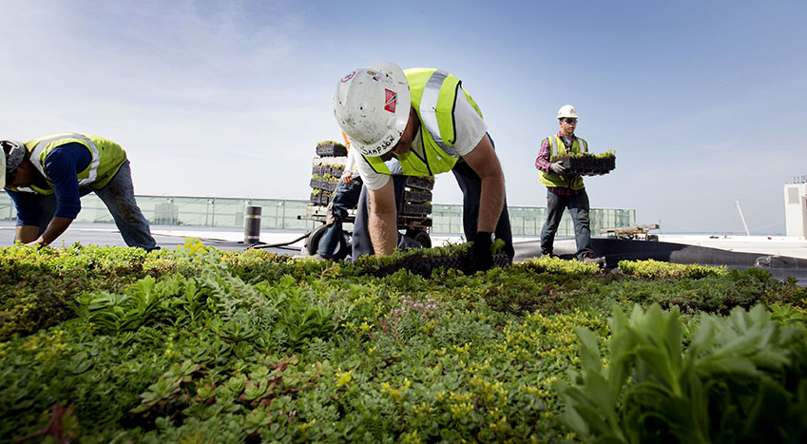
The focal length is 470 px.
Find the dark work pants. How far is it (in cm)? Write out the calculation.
Location: (469, 212)
Opposite edges: (355, 223), (507, 204)
Size in the image = √((507 - 355)² + (223 - 204)²) = 153 px
Physical size ≈ 63.5 cm
Depth = focal length · physical size / size in the image = 470 · 63.5 / 153 = 195.1 cm
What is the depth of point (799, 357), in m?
0.512
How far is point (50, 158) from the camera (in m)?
1.981
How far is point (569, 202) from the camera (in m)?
2.908
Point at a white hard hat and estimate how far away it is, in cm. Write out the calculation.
Location: (373, 107)
Opposite edges: (368, 155), (378, 62)
Size in the image = √((378 - 368)² + (155 - 62)²) = 94 px
Physical size ≈ 26.7 cm
Depth = focal length · physical size / size in the image = 470 · 26.7 / 94 = 133.5 cm
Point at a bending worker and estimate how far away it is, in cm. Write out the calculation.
Location: (419, 147)
Opposite edges: (360, 69), (491, 265)
Size in the image = √((491 - 360)² + (265 - 69)²) = 236 px
Physical size ≈ 75.6 cm
Depth = focal length · physical size / size in the image = 470 · 75.6 / 236 = 150.6 cm
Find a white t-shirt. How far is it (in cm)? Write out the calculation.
Location: (461, 144)
Opposite edges: (362, 180), (481, 118)
Size in the image = √((481 - 362)² + (180 - 118)²) = 134 px
Physical size ≈ 42.9 cm
Depth = focal length · physical size / size in the image = 470 · 42.9 / 134 = 150.5 cm
